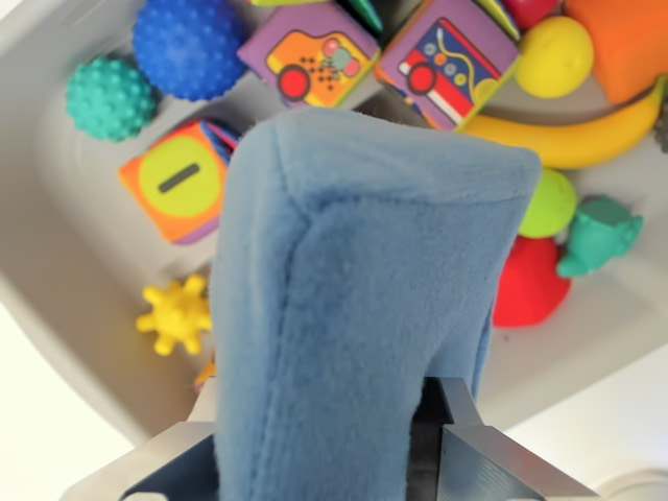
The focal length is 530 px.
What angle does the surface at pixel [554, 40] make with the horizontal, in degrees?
about 20 deg

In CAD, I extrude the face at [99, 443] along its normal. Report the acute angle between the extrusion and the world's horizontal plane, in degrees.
about 90 deg

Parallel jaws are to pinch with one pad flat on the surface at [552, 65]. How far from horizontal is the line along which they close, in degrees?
about 72 deg

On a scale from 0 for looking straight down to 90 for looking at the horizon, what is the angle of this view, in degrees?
about 17 deg

